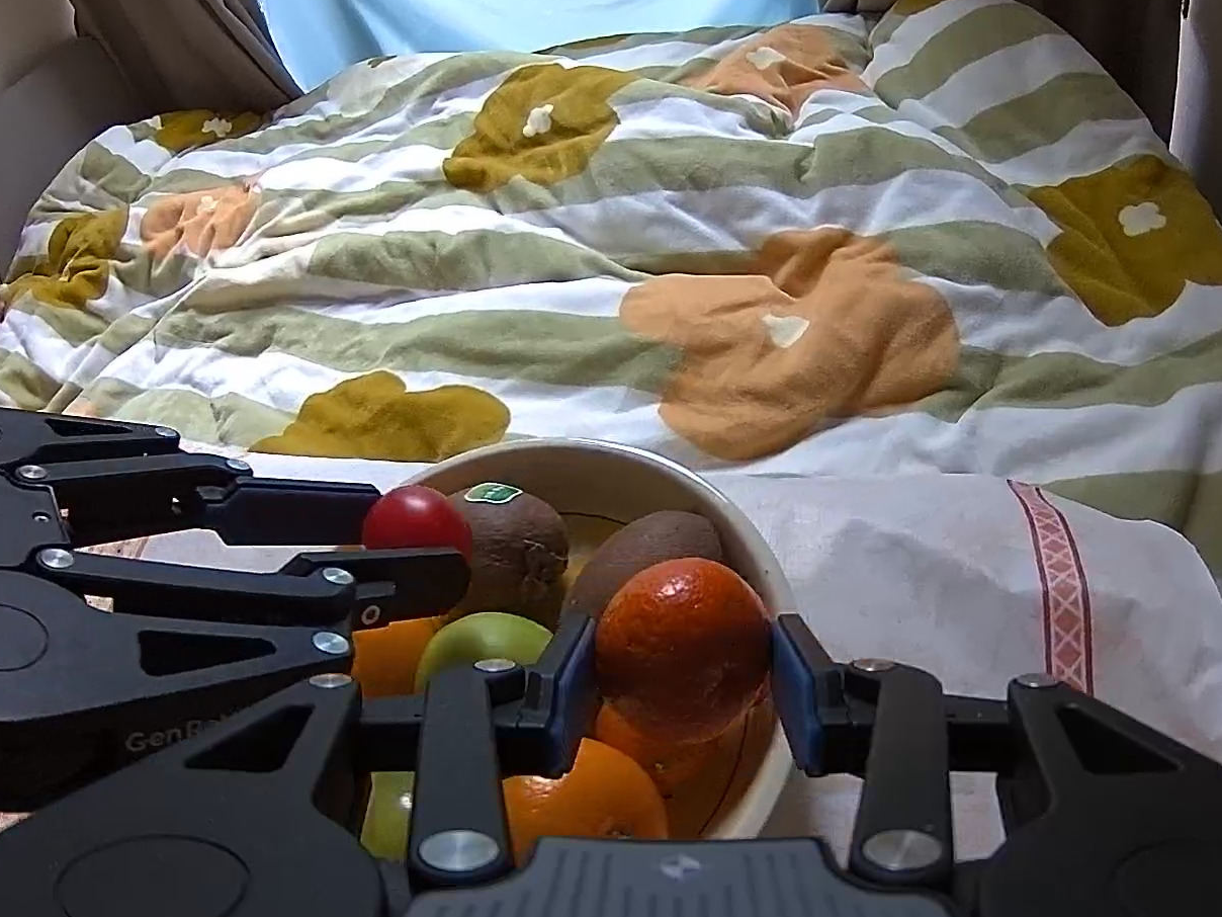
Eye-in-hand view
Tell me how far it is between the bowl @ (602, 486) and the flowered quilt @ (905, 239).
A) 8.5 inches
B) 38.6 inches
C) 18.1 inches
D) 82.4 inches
C)
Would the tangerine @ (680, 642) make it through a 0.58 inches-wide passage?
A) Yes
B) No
B)
